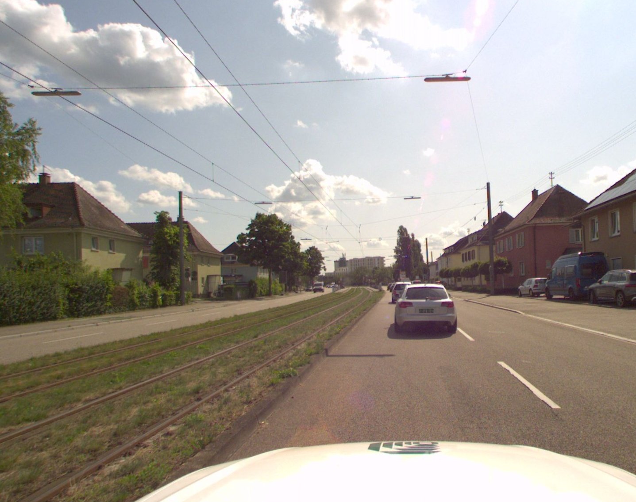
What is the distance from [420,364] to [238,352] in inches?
171

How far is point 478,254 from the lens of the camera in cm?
6121

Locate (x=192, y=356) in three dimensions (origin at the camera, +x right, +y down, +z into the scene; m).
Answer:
(-2.52, 2.23, 9.58)

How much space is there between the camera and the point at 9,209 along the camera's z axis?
22967mm

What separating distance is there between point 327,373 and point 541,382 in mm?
3466

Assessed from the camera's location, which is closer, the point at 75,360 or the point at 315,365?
the point at 315,365

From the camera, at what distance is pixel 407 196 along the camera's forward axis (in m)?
40.9

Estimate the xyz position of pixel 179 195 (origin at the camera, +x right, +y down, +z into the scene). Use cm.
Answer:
(-1236, -495, 4376)

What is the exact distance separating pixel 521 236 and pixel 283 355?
129 ft

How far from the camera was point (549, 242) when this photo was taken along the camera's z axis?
38.2 m

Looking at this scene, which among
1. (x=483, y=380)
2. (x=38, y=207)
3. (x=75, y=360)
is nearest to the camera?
(x=483, y=380)

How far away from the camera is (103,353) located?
11632mm

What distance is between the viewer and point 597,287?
63.7ft

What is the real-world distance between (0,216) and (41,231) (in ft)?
51.6

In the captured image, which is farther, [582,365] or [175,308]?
[175,308]

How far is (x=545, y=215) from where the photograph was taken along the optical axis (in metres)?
38.9

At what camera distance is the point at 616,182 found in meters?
25.7

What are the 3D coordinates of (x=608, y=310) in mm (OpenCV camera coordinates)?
(12163, 2408, 15911)

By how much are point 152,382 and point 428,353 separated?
5092 millimetres

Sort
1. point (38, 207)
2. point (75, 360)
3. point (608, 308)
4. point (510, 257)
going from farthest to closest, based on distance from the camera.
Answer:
point (510, 257), point (38, 207), point (608, 308), point (75, 360)

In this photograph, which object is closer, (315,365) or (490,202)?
(315,365)

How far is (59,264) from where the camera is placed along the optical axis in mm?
30809

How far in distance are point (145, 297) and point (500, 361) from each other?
113 ft
